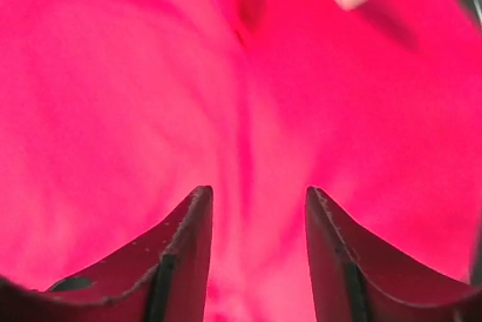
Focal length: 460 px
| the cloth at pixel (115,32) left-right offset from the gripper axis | 9.4 cm left |
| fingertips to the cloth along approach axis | 16.5 cm |
